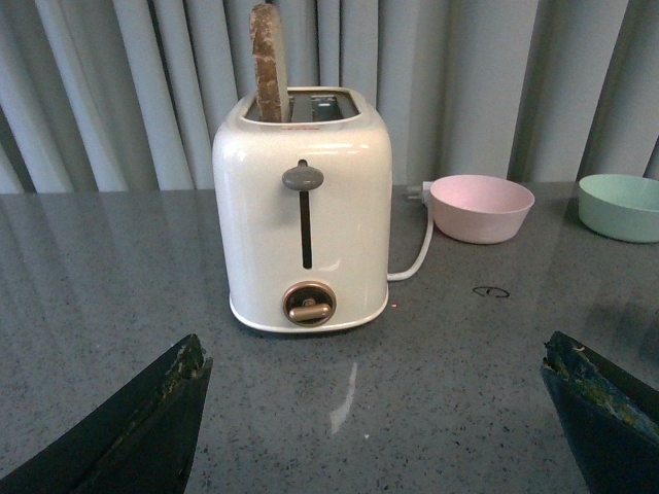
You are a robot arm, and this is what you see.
how far ahead along the gripper direction is the cream toaster
A) 30.2 cm
B) 14.0 cm
Answer: B
Approach-axis distance from fingertips to the pink bowl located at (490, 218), please.
A) 21.7 cm
B) 45.3 cm
C) 31.4 cm
Answer: C
Is the pink bowl left or right of the robot hand?
A) right
B) left
Answer: A
Align with the cream toaster: left or right?
A) right
B) left
Answer: B
